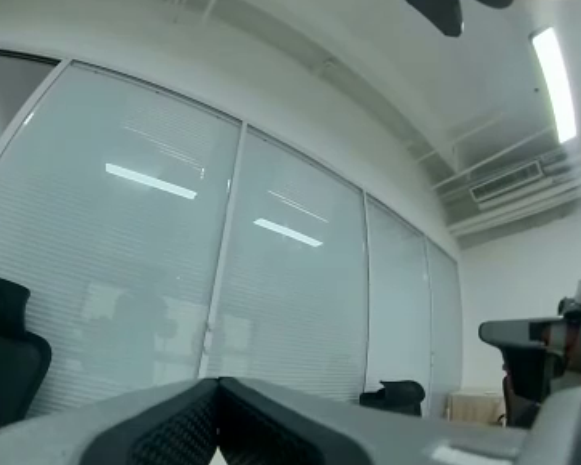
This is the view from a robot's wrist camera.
**Question:** Compute the depth difference, the surface at (435, 305) minus the surface at (231, 138). Answer in feet.
**Answer:** Something like 3.5 feet.

**Question:** What distance is the surface at (166, 157) from the camera at? Answer in feet.
**Answer:** About 3.4 feet from the camera.

**Question:** Which would the camera see as farther away: the surface at (113, 334) or the surface at (402, 111)?
**Answer:** The surface at (402, 111) is further away.

**Question:** How much distance separates the camera from the surface at (394, 313)? Answer in feet.
**Answer:** Maybe 6.0 feet.

**Question:** Roughly how far is the surface at (435, 305) from the surface at (402, 111) in the actual scene? Answer in feet.
**Answer:** Somewhere around 6.6 feet.

**Question:** What's the length of the vector from the surface at (113, 334) to the surface at (235, 135)? Answer in feet.
**Answer:** approx 4.0 feet

**Question:** What distance is the surface at (235, 135) from the camera at? Answer in feet.
**Answer:** 4.5 feet from the camera.

